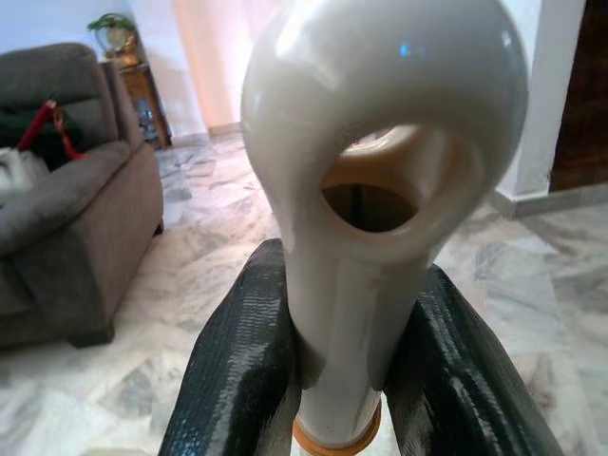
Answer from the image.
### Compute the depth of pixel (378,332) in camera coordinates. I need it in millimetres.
Around 62 millimetres.

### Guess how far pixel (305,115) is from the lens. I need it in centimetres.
Approximately 6.7 centimetres.

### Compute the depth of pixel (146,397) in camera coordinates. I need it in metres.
It's about 1.039 metres away.

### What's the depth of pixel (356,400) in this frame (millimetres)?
Roughly 78 millimetres.

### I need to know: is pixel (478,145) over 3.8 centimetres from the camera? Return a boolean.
true

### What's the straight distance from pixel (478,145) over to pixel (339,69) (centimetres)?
About 3.0 centimetres apart.

